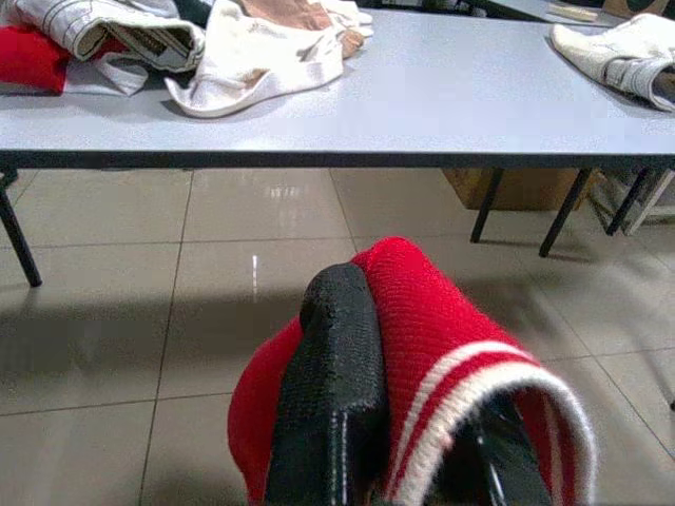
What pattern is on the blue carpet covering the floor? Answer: There's no blue carpet; the floor is pale tile.
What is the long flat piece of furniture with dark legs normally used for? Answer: Holding things or working on
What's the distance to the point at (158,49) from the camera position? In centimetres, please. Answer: About 39.1 centimetres.
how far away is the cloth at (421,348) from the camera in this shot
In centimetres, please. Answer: About 5.9 centimetres.
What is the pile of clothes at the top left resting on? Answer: The pile of clothes is resting on a table.
